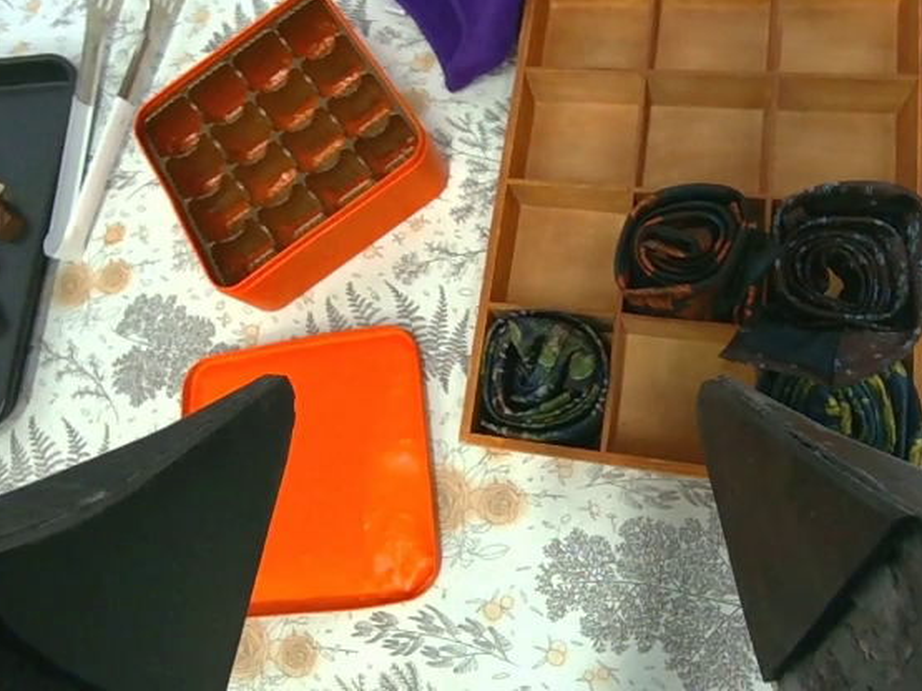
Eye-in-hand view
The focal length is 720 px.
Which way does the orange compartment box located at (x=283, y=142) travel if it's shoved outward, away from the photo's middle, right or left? Left
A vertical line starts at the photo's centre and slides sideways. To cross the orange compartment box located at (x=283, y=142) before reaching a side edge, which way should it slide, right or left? Left
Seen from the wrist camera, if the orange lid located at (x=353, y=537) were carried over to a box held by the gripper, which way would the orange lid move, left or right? Right
